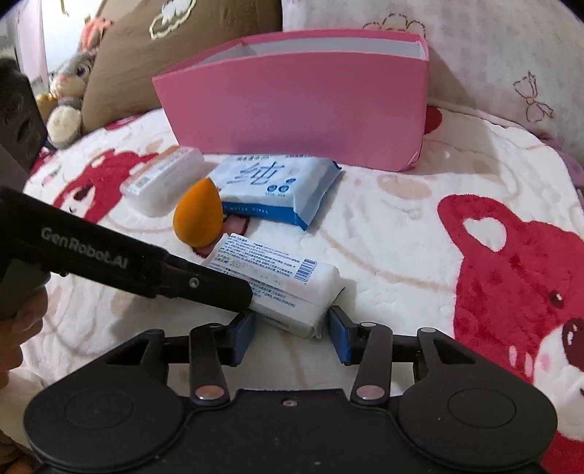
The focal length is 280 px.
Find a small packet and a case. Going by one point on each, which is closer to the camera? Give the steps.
Small packet: pixel (281, 281), depth ≈ 12.9 cm
Case: pixel (164, 179), depth ≈ 25.1 cm
Compare the depths: 12.9 < 25.1
Closer to the camera: small packet
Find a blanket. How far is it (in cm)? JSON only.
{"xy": [383, 233], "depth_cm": 18.1}
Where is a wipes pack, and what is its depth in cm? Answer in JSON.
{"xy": [277, 182], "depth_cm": 20.2}
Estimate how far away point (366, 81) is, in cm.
17.1
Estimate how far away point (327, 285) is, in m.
0.125
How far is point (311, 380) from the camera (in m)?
0.128
